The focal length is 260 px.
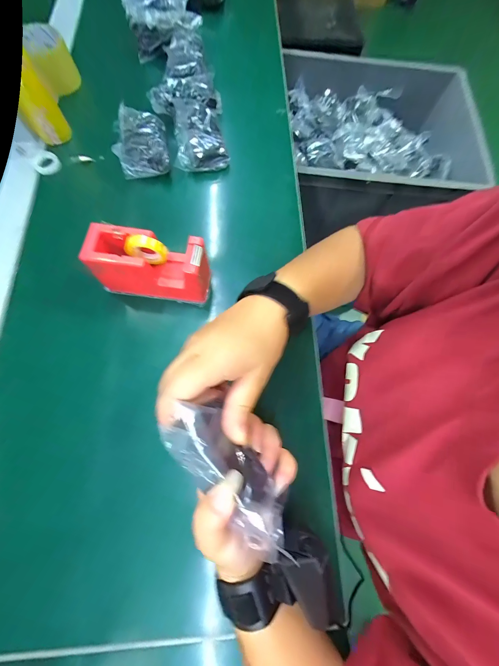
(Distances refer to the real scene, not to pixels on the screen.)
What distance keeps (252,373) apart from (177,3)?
2.477 feet

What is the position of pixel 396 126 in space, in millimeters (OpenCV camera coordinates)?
(388, -544, 685)

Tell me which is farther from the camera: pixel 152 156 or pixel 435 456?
pixel 152 156

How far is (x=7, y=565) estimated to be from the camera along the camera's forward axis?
273mm

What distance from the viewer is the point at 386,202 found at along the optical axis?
61.0cm

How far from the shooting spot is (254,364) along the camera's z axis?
19.3 cm

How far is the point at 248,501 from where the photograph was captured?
164 mm

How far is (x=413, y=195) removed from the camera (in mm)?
581

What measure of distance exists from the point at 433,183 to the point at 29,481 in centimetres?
85.7

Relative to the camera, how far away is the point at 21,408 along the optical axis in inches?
12.64

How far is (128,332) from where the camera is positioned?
1.181ft

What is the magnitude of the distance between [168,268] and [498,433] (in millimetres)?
336

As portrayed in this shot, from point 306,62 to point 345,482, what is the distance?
0.939 meters

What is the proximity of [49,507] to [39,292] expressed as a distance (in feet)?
0.874

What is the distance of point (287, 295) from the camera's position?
22.5 centimetres

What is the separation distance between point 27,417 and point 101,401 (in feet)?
0.267

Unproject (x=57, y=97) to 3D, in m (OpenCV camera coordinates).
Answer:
(-0.328, -0.401, 0.442)

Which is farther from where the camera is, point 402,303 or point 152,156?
point 152,156

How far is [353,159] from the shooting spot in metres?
0.607

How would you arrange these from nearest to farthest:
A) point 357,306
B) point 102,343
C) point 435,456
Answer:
point 435,456 < point 357,306 < point 102,343

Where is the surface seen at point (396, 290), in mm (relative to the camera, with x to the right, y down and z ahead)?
(143, -42, 252)

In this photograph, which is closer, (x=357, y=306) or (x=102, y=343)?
(x=357, y=306)

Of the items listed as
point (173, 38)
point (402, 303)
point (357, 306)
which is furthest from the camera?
point (173, 38)
